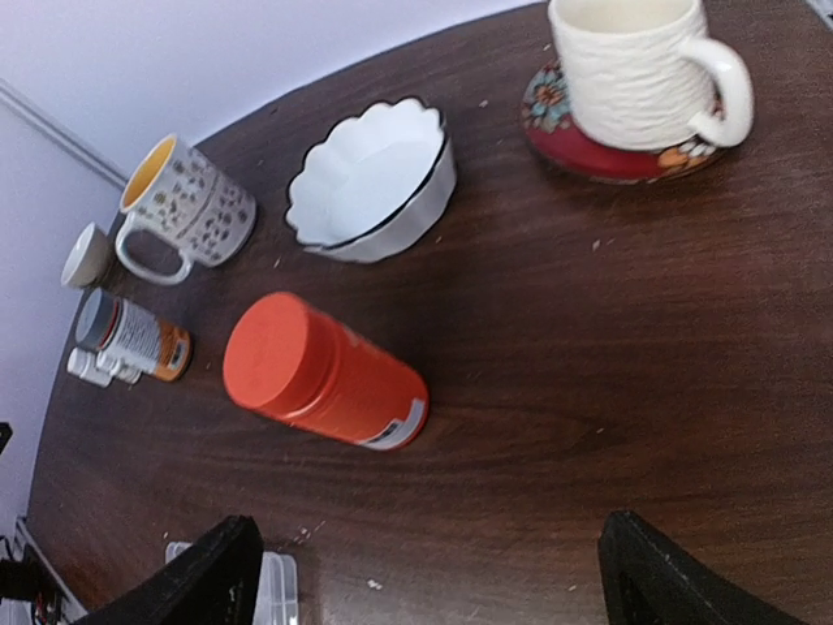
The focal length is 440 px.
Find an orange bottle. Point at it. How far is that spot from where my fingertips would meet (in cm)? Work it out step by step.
Where the fingertips would meet: pixel (430, 546), depth ≈ 9.2 cm
Orange bottle: pixel (296, 367), depth ≈ 16.3 cm
Ahead = object depth - fingertip depth = 16.3 - 9.2 = 7.1 cm
Right of the fingertips ≈ -5.0 cm
Down from the fingertips ≈ -3.2 cm
Distance = √(ahead² + right² + down²) = √(7.1² + (-5.0)² + (-3.2)²) = 9.3 cm
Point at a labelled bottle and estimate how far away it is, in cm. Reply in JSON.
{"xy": [117, 328], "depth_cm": 31.7}
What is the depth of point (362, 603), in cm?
21.5
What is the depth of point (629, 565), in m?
0.079
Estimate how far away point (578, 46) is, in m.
0.201
